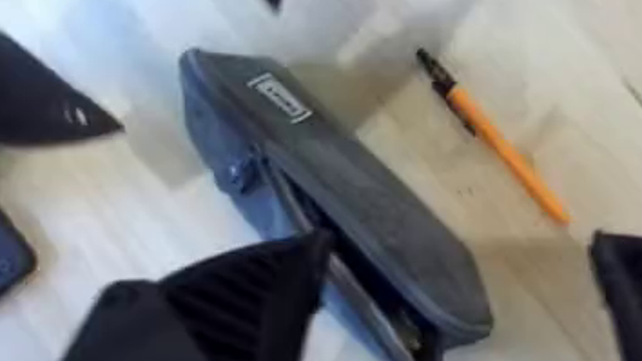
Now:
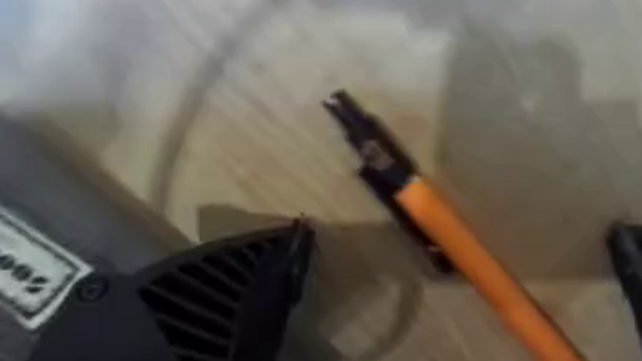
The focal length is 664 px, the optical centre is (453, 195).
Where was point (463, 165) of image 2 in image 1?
[480, 85]
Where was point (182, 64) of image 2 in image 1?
[354, 40]
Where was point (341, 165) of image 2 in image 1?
[423, 86]
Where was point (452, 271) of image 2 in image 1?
[475, 138]
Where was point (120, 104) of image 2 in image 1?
[324, 58]
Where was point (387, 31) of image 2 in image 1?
[446, 25]
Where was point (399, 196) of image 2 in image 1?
[451, 94]
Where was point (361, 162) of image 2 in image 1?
[433, 81]
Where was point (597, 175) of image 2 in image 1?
[543, 89]
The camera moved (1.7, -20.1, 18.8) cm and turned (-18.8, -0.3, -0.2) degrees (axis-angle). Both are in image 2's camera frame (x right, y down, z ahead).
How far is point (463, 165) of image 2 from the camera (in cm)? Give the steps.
In image 1: (480, 85)
Lens distortion: small
With the camera's turn undone = (480, 85) rotated by (18.8, 0.3, 0.2) degrees = (488, -161)
Disparity in y = -161 - 165 = -326 px
Pixels from centre = -161 - 195 = -356 px
Depth = (focal length * move down - pixels from centre * move ahead) / disparity = (664 * (-20.1) - (-356) * 18.8) / (-326) = (-13346.4 - (-6692.8)) / (-326) = -6653.6 / (-326) = 20.4 cm
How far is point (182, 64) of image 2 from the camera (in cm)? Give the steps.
In image 1: (354, 40)
Lens distortion: small
With the camera's turn undone = (354, 40) rotated by (18.8, 0.3, 0.2) degrees = (344, -219)
Disparity in y = -219 - 64 = -283 px
Pixels from centre = -219 - 195 = -414 px
Depth = (focal length * move down - pixels from centre * move ahead) / disparity = (664 * (-20.1) - (-414) * 18.8) / (-283) = (-13346.4 - (-7783.2)) / (-283) = -5563.2 / (-283) = 19.7 cm
